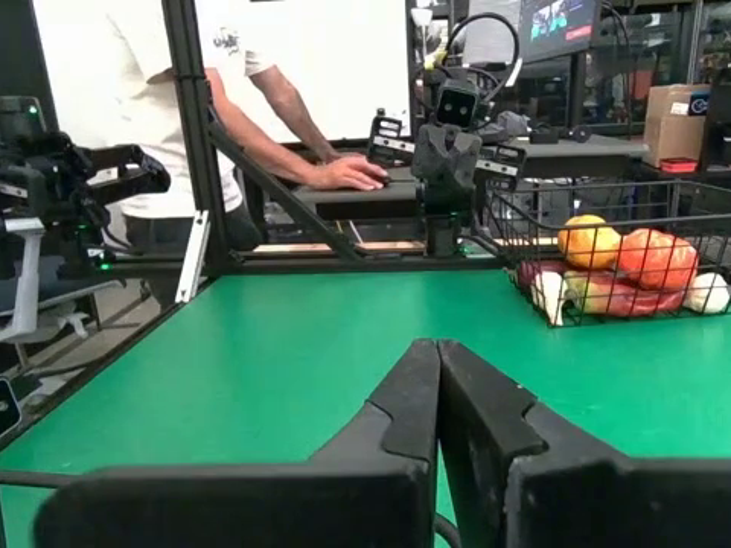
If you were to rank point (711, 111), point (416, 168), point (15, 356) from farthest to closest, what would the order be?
point (711, 111) → point (15, 356) → point (416, 168)

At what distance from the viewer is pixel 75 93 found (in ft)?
8.035

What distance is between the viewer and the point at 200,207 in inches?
29.78

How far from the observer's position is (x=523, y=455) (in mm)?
58

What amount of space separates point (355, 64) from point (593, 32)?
212.4cm

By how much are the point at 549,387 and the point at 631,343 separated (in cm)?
13.2

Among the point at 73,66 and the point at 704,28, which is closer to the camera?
the point at 73,66

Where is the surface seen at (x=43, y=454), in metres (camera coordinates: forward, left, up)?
(0.398, 0.251, -0.141)

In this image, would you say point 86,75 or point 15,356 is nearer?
point 15,356

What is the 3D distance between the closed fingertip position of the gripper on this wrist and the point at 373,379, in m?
0.367

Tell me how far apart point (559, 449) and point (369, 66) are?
3.103 meters

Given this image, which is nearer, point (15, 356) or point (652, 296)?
point (652, 296)

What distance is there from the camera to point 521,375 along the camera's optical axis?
453 mm

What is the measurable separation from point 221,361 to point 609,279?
43.6 cm

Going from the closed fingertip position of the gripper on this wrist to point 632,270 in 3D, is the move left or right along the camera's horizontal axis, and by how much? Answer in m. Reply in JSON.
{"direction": "right", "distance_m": 0.278}

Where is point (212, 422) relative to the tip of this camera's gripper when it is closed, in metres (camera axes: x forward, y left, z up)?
(0.313, 0.145, -0.106)

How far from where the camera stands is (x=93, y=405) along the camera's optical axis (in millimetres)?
463

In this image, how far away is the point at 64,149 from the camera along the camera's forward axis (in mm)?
763

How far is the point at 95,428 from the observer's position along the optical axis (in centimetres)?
42.8

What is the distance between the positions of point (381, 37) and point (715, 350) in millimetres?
2806

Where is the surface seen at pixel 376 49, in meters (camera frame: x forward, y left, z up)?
(2.876, -0.071, 1.308)

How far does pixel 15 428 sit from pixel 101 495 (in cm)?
48.0

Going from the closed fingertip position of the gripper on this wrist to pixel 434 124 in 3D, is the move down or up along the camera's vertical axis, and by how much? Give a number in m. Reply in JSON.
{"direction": "up", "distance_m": 0.202}

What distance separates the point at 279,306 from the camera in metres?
0.666

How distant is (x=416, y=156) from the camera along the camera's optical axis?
55.2cm

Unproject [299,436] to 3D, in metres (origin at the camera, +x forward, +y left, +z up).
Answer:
(0.395, 0.052, -0.128)

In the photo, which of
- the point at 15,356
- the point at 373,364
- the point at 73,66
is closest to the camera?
the point at 373,364
